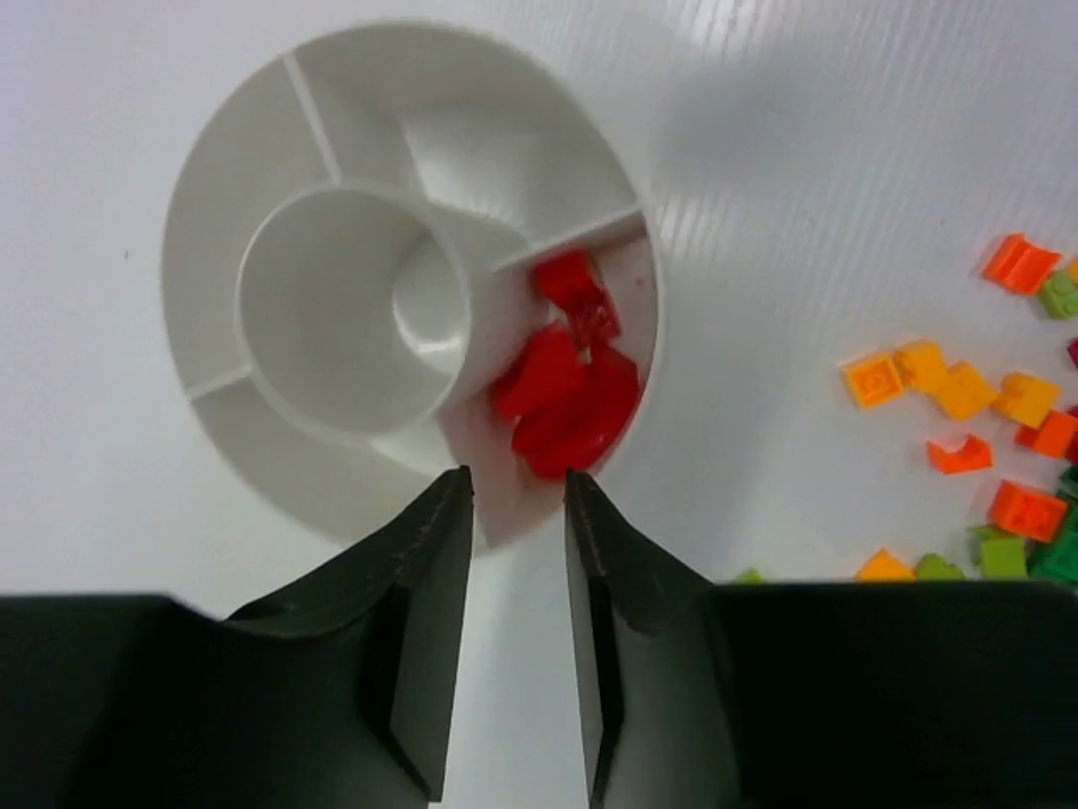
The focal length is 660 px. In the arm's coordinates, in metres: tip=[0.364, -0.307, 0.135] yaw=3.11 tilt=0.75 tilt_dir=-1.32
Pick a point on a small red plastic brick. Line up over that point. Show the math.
Small red plastic brick: at (544, 375)
Where the gripper would land: (574, 432)
Error right in the picture ≈ -0.010 m
Error up in the picture ≈ 0.018 m
Picture right, in the arm's axes = (cos(yaw), sin(yaw)) = (cos(3.11), sin(3.11)) = (-1.000, 0.032)
Picture up, in the arm's axes = (-sin(yaw), cos(yaw)) = (-0.032, -1.000)
Move = error right · picture right + error up · picture up = -0.010 · (-1.000, 0.032) + 0.018 · (-0.032, -1.000) = (0.009, -0.018) m
New position = tip + move = (0.364, -0.307) + (0.009, -0.018) = (0.373, -0.325) m
Length of the move = √(0.009² + (-0.018)²) = 0.02012 m
Lined up to begin with (within 0.02 m)? 0.02012 ≥ 0.02, so no
